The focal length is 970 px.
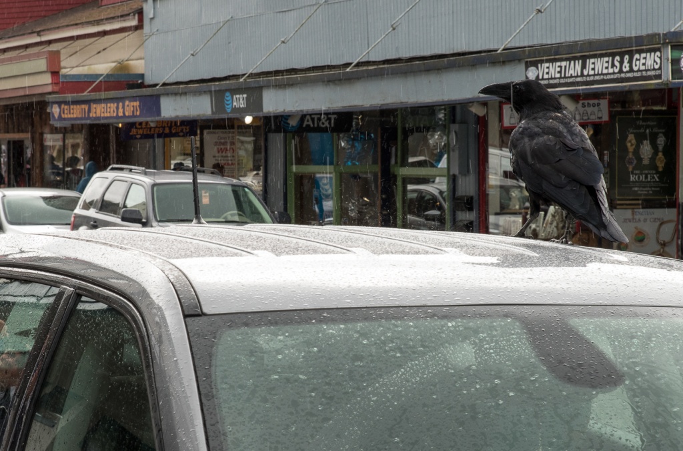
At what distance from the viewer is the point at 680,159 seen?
35.7 ft

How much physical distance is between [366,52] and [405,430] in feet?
42.5

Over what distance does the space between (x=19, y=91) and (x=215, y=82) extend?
18.1ft

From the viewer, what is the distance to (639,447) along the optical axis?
1859mm

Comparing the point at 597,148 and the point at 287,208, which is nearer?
the point at 597,148

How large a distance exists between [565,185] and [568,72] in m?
4.92

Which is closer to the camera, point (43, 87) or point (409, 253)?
point (409, 253)

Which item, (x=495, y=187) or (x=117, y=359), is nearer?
(x=117, y=359)

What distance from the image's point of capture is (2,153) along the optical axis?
2802 cm

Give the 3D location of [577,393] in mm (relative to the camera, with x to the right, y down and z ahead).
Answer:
(440, 313, 1817)

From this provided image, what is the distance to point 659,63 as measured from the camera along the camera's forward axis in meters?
8.78

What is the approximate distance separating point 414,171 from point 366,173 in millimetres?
1168

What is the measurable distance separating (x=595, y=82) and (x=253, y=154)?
9565 millimetres

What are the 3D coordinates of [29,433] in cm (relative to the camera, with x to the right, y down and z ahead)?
(-65, 43, 203)

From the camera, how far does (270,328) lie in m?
1.71

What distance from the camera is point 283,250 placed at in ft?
6.86

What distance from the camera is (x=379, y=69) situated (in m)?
12.3

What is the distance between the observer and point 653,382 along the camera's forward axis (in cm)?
190

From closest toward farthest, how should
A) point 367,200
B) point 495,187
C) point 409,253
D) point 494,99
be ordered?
1. point 409,253
2. point 494,99
3. point 495,187
4. point 367,200

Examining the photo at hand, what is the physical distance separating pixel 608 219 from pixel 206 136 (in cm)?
1483

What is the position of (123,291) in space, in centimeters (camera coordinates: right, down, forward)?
(-42, 13, 185)

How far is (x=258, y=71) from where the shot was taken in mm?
17000

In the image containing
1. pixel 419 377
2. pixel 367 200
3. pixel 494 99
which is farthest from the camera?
pixel 367 200
